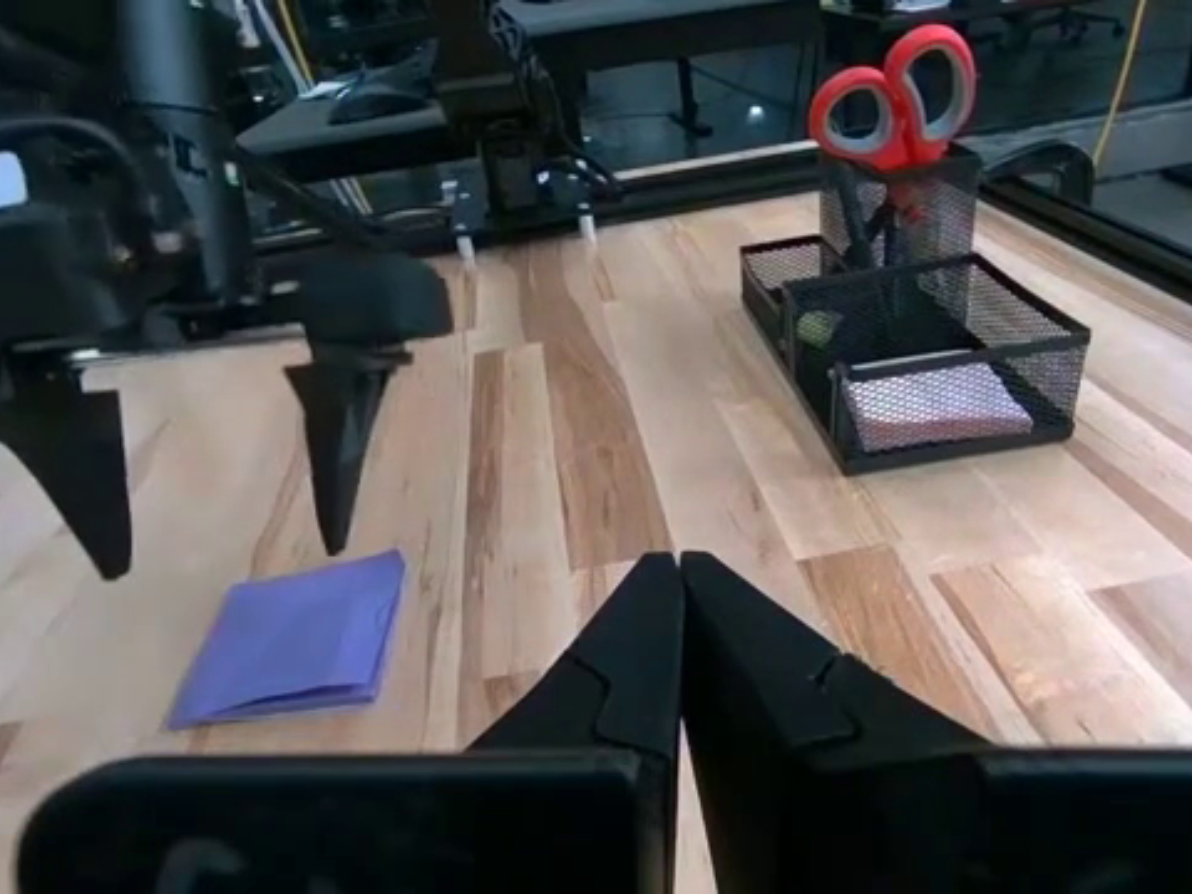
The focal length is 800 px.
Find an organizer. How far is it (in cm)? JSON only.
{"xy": [895, 401], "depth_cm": 35.5}
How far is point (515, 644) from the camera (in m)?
0.30
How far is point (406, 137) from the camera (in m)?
0.89
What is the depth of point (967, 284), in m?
0.42
